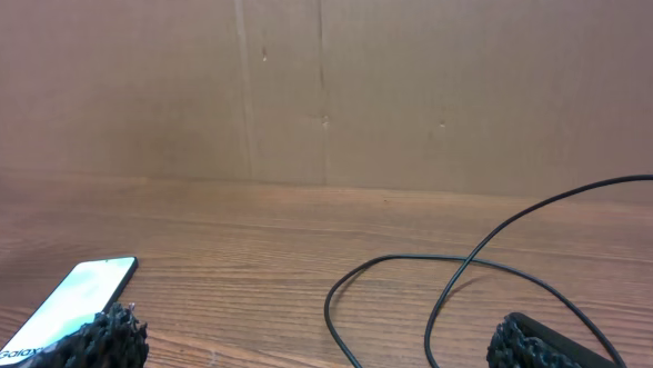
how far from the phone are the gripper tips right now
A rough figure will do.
That's about 41 cm.
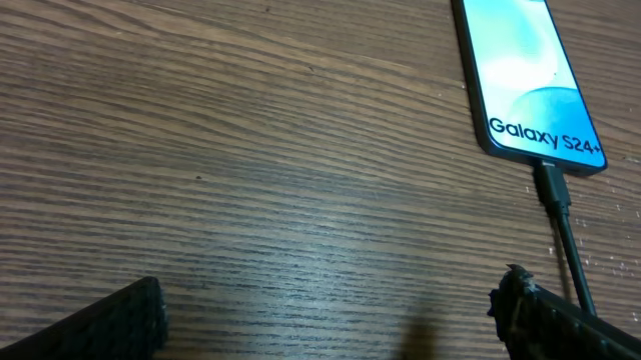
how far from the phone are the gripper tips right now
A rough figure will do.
That's about 15 cm.
